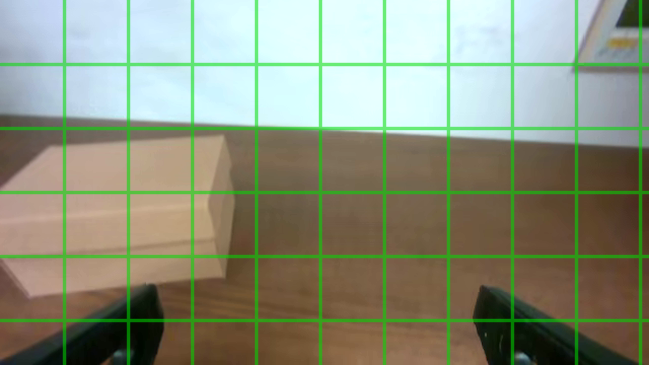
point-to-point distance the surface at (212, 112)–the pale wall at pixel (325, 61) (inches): 10
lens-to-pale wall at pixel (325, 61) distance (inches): 23
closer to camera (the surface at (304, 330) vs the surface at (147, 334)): surface at (147, 334)
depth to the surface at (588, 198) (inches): 18
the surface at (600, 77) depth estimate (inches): 21
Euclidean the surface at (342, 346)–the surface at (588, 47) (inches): 23
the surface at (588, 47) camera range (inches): 20
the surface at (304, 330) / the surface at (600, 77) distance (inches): 24
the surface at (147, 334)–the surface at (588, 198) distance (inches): 22
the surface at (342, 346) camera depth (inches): 11
